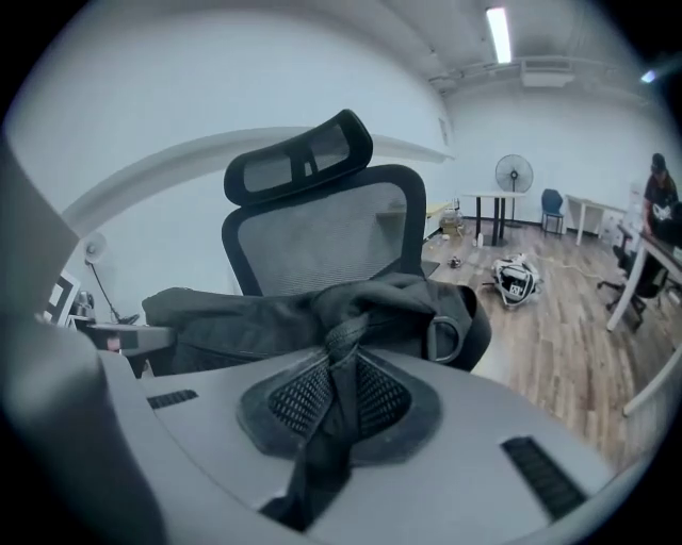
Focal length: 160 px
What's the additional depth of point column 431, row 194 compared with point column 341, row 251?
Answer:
Depth difference is 168.5 cm.
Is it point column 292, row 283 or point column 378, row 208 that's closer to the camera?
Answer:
It's point column 378, row 208.
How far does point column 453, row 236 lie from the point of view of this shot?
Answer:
About 217.0 cm.
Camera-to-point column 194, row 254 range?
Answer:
Looks like 71.8 cm.
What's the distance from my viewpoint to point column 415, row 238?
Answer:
Point column 415, row 238 sits about 31.3 cm away.
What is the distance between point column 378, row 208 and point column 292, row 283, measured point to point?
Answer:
It comes to 27.8 cm.
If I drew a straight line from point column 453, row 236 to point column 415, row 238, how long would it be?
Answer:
About 245.8 cm apart.
